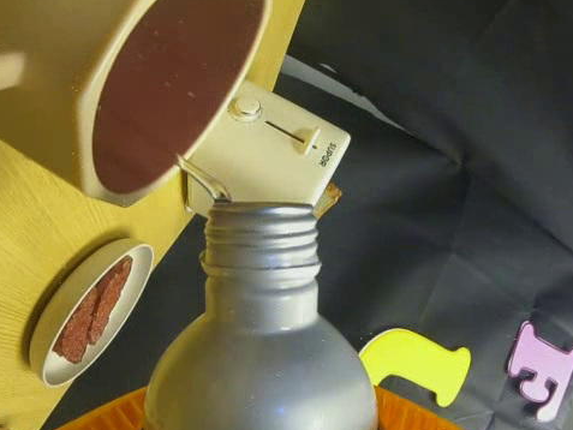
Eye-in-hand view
The camera sees the spot at pixel <556, 185> at a depth of 35.2 inches.
In the real scene, the cream cup at <100, 49> and the silver bottle at <261, 384> are separated by 3.3 inches, point to point.
In this image, the depth of the small white dish at <90, 311> is roughly 12.0 inches.
The cream cup at <100, 49> is at a depth of 1.8 inches.
